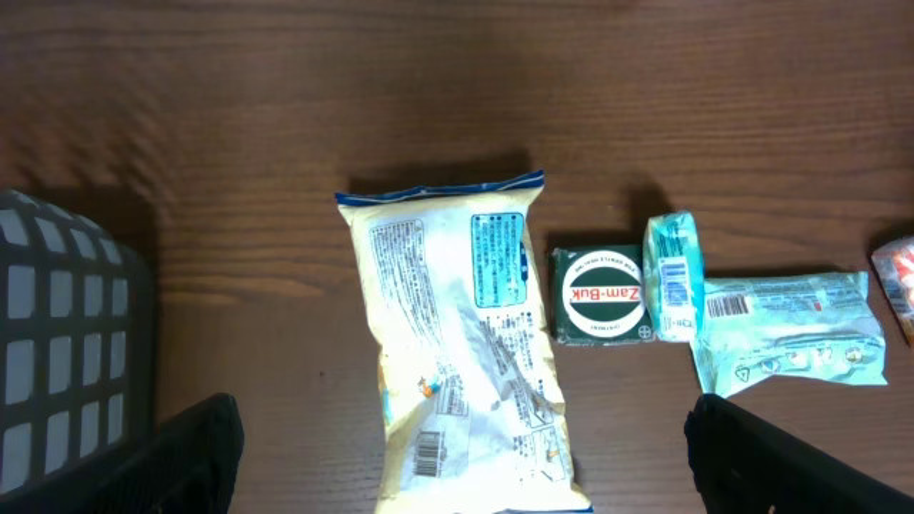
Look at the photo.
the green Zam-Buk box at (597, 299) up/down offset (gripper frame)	Down by 82 mm
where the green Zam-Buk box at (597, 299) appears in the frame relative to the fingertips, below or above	Above
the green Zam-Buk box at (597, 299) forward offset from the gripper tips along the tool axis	185 mm
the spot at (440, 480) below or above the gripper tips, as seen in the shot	Below
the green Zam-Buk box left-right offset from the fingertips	Right by 88 mm
